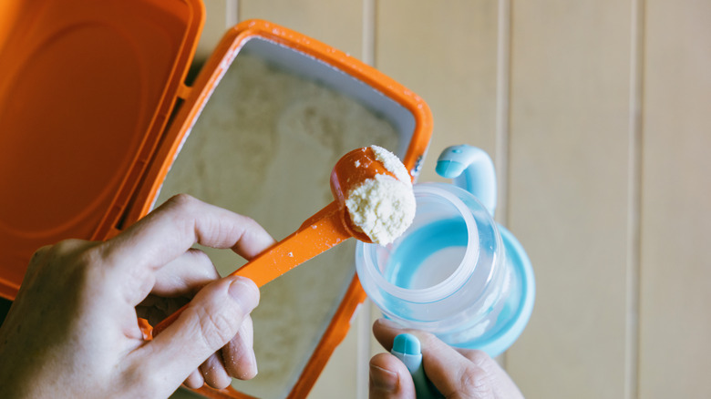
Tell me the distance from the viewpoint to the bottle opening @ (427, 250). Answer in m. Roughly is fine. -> ~0.33 m
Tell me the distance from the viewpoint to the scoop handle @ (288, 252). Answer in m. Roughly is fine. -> ~0.26 m
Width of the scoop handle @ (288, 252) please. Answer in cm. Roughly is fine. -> ~1 cm
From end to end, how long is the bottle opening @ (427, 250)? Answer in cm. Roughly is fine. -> ~6 cm
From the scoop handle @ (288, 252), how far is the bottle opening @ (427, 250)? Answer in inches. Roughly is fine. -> ~4 in
